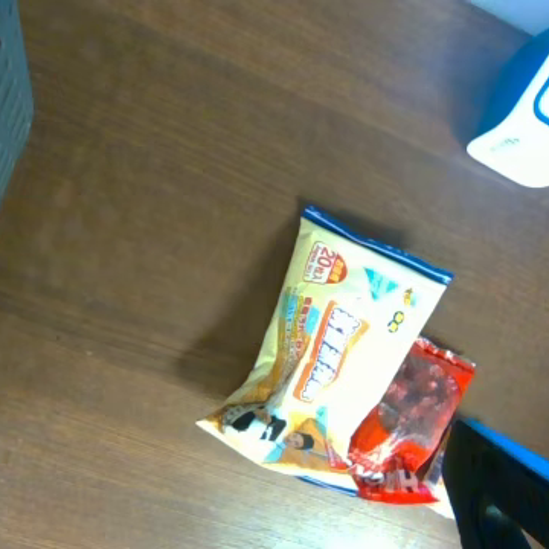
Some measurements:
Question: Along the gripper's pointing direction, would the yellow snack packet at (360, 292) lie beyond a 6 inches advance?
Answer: Yes

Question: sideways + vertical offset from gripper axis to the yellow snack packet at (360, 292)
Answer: 5.1 inches to the right, then 4.8 inches down

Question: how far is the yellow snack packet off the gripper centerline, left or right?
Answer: 5.1 inches to the right

